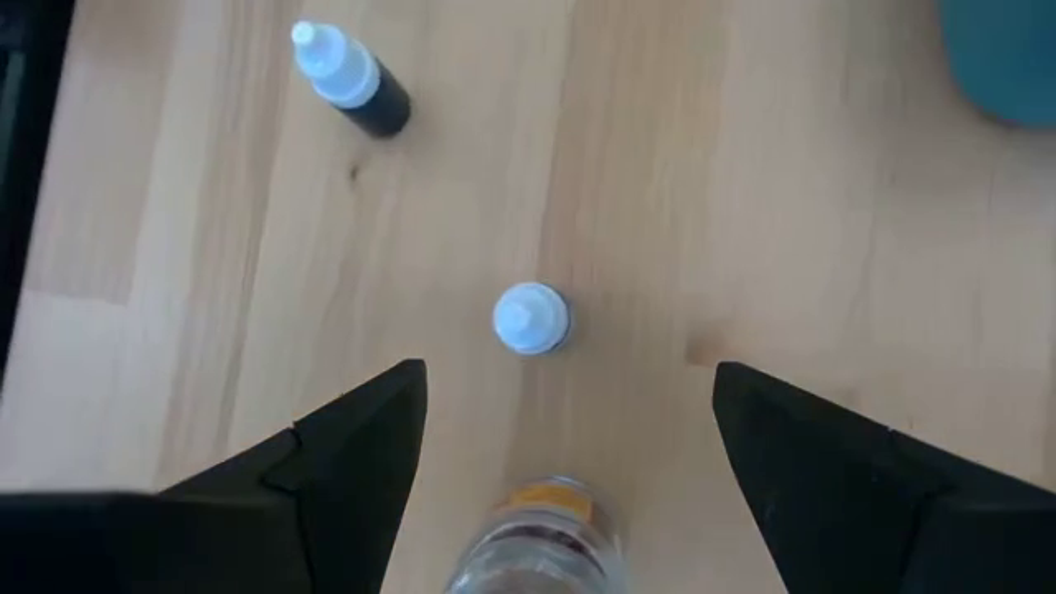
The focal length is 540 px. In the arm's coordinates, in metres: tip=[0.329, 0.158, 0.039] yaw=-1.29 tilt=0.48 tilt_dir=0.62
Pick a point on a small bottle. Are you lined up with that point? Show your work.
Small bottle: at (528, 319)
Spot straight below the gripper: (590, 372)
Offset right in the picture ≈ -0.012 m
Offset up in the picture ≈ 0.014 m
Picture right, in the arm's axes = (cos(yaw), sin(yaw)) = (cos(-1.29), sin(-1.29)) = (0.277, -0.961)
Picture up, in the arm's axes = (-sin(yaw), cos(yaw)) = (0.961, 0.277)
Move = offset right * picture right + offset up * picture up = -0.012 * (0.277, -0.961) + 0.014 * (0.961, 0.277) = (0.010, 0.015) m
Target = tip + move = (0.329, 0.158) + (0.010, 0.015) = (0.339, 0.173) m
Distance to move = sqrt(0.010^2 + 0.015^2) = 0.018 m
Lined up (within 0.02 m)? 0.018 < 0.02, so yes
